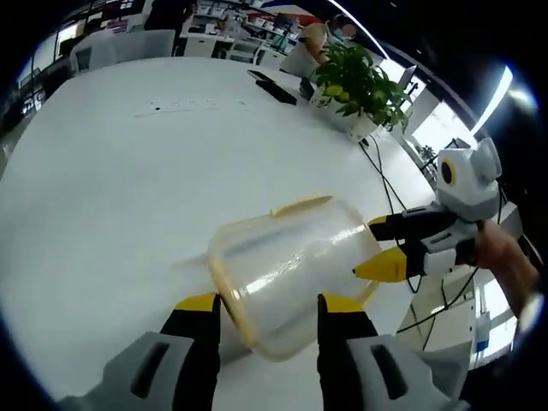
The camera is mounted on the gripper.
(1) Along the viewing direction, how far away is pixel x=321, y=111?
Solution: Approx. 578mm.
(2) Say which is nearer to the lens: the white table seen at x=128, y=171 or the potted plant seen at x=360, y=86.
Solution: The white table.
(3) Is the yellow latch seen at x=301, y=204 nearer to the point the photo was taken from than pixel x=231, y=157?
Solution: Yes.
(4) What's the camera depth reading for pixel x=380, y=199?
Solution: Approx. 416mm.
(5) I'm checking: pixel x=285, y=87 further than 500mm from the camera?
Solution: Yes.
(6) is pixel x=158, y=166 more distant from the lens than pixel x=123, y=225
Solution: Yes.
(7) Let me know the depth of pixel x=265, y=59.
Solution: Approx. 2184mm.
